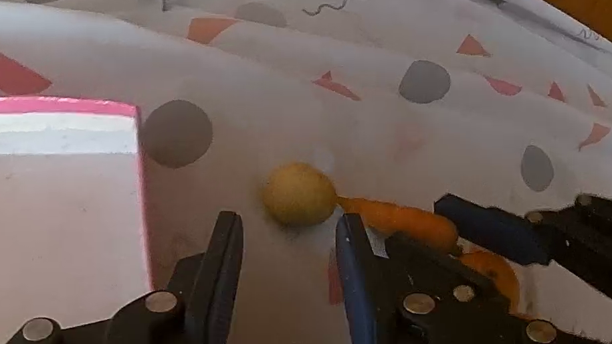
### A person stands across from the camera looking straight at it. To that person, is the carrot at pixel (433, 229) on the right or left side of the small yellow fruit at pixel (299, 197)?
left

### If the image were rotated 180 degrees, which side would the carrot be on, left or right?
left

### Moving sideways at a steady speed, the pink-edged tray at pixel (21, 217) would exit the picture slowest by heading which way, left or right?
right

